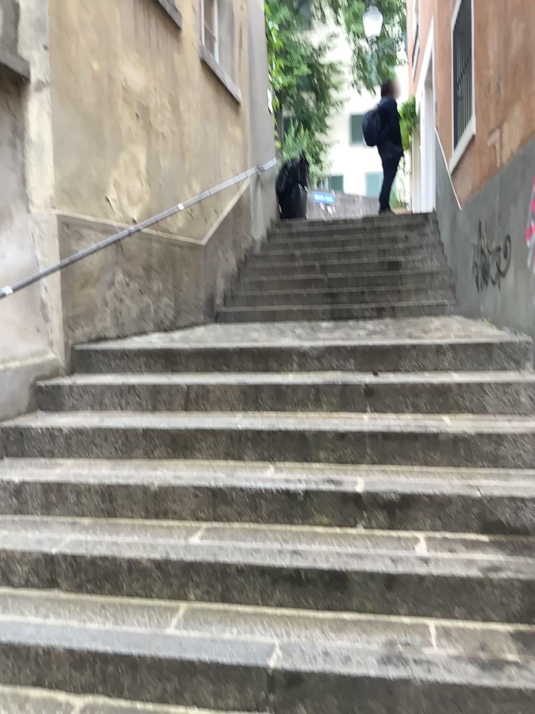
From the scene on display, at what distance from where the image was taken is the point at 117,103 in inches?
156

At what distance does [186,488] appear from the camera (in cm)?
239

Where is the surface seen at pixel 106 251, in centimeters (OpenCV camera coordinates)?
(-100, -61, 370)

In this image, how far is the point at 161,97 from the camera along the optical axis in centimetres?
464

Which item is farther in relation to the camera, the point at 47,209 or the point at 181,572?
the point at 47,209

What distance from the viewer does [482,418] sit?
2582 mm

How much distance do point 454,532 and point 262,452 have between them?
0.86 meters

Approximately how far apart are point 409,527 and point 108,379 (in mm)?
1730

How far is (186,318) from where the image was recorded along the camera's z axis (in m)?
4.70

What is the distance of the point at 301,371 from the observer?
3.06m

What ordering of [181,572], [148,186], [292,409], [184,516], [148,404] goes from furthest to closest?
[148,186], [148,404], [292,409], [184,516], [181,572]

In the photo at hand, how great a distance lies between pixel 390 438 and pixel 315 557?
697mm

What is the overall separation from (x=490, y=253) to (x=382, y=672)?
2.84 metres

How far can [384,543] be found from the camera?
2113mm

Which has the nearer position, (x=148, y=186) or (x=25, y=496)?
(x=25, y=496)

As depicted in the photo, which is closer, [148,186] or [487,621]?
[487,621]

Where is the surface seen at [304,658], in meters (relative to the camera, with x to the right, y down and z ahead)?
(0.11, 0.91, 1.75)

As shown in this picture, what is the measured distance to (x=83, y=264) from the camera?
11.3ft

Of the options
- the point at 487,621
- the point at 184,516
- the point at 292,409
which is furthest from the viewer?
the point at 292,409

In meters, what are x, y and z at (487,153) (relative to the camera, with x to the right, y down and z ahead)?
(1.37, -1.21, 3.69)

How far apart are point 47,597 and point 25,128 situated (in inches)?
94.5

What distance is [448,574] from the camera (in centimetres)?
192

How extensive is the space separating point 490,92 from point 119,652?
11.3 ft
